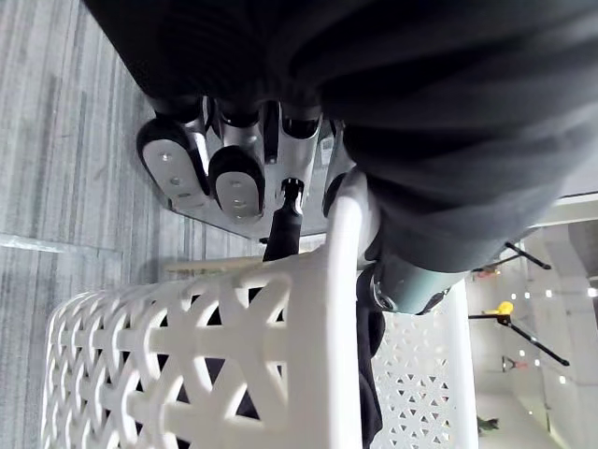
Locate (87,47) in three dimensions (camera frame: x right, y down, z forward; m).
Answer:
(-0.536, -0.459, 0.689)

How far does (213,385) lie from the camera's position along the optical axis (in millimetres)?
80

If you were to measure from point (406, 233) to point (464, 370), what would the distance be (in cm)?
19.7

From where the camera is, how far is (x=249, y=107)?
3.10 inches

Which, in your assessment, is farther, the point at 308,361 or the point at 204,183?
the point at 204,183

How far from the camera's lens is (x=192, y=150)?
94 millimetres

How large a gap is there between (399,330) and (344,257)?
7.69 inches

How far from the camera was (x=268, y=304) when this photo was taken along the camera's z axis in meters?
0.07

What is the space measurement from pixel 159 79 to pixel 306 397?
0.08 metres

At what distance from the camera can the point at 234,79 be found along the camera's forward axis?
66mm

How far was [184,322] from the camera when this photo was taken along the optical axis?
0.305 feet

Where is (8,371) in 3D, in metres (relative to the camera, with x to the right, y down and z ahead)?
(-0.530, 0.246, 0.495)

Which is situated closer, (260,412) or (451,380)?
(260,412)

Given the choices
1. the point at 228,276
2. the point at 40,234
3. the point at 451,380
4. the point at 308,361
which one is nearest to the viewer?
the point at 308,361

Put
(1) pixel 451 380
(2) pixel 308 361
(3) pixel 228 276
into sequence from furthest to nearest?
(1) pixel 451 380, (3) pixel 228 276, (2) pixel 308 361

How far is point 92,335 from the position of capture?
130 millimetres

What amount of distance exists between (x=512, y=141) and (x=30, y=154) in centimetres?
79.7

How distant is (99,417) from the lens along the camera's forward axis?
114 millimetres

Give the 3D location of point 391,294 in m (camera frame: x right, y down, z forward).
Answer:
(0.032, 0.022, 0.104)

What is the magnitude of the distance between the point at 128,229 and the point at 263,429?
31.74 inches

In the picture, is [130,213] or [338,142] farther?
[130,213]

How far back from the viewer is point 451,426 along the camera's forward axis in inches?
8.35

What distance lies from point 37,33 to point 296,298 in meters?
0.90
